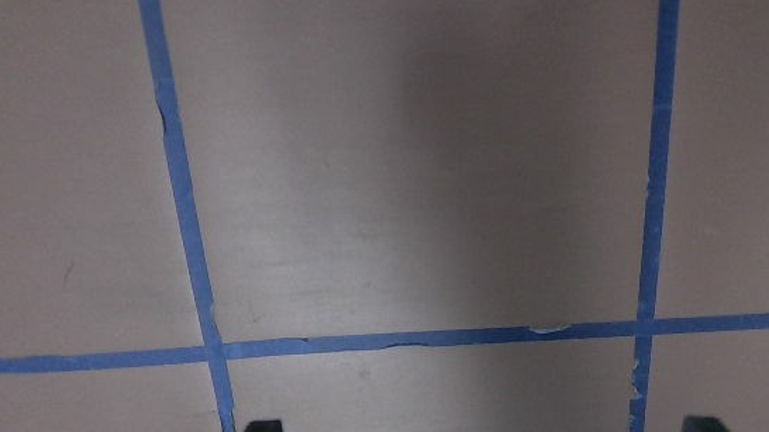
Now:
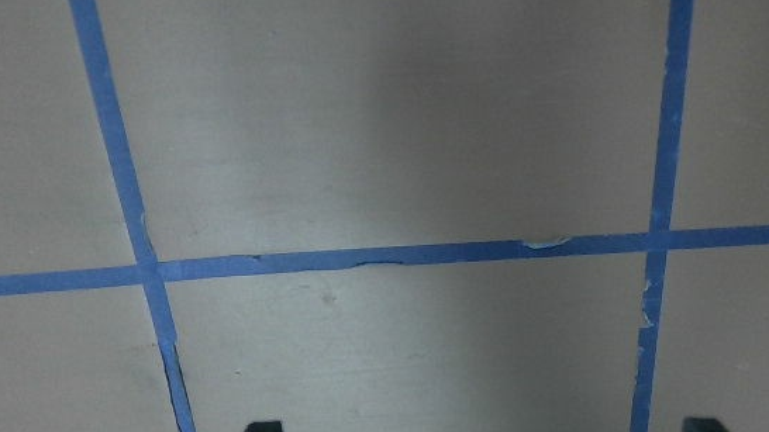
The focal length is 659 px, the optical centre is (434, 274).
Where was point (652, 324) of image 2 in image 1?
[641, 396]
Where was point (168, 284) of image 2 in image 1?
[229, 362]
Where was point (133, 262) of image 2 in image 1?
[201, 343]
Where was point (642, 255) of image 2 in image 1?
[631, 339]
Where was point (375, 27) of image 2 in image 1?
[409, 158]
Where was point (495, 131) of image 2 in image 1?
[506, 239]
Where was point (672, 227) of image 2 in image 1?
[656, 316]
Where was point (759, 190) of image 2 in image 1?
[730, 286]
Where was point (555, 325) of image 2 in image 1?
[557, 397]
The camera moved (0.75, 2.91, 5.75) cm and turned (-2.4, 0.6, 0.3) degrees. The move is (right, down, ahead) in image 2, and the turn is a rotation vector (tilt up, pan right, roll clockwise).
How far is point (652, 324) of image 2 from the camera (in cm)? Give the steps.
Match in image 1: (641, 396)
Lens distortion: small
With the camera's turn undone = (641, 396) rotated by (2.4, -0.6, -0.3) degrees = (633, 366)
Shift in y = 366 − 324 = 42 px
Pixels from centre = 366 − 274 = 92 px
Depth = (focal length × move down − pixels from centre × move ahead) ÷ shift = (659 × 2.91 − 92 × 5.75) ÷ 42 = (1917.69 − 529) ÷ 42 = 1388.69 ÷ 42 = 33.1 cm
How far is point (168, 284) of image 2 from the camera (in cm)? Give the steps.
Match in image 1: (229, 362)
Lens distortion: small
With the camera's turn undone = (229, 362) rotated by (2.4, -0.6, -0.3) degrees = (223, 335)
Shift in x = 223 − 168 = 55 px
Pixels from centre = 223 − 434 = -211 px
Depth = (focal length × move right − pixels from centre × move ahead) ÷ shift = (659 × 0.75 − (-211) × 5.75) ÷ 55 = (494.25 − (-1213.25)) ÷ 55 = 1707.5 ÷ 55 = 31.0 cm
